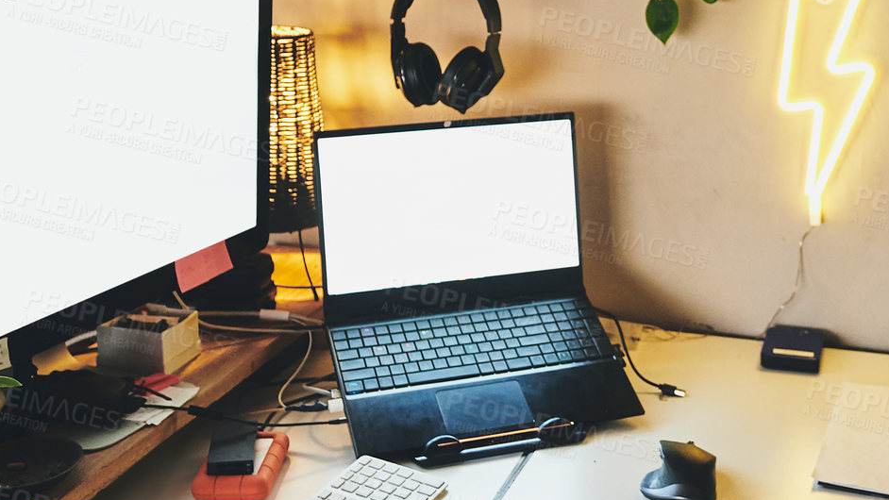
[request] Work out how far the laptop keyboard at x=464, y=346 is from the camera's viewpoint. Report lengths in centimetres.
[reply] Roughly 156 cm
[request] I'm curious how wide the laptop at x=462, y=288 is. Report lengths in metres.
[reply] Roughly 0.32 m
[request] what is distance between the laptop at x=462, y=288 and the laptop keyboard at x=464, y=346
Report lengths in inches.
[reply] Roughly 5 in
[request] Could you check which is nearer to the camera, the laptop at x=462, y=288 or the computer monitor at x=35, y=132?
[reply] The computer monitor
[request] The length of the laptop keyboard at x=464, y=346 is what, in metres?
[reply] Roughly 0.31 m
